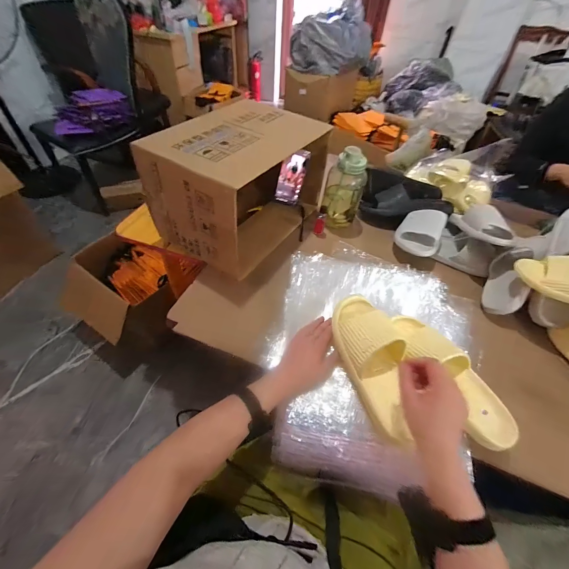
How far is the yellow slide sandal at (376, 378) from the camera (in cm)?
49.2
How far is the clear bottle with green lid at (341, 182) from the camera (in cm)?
77.9
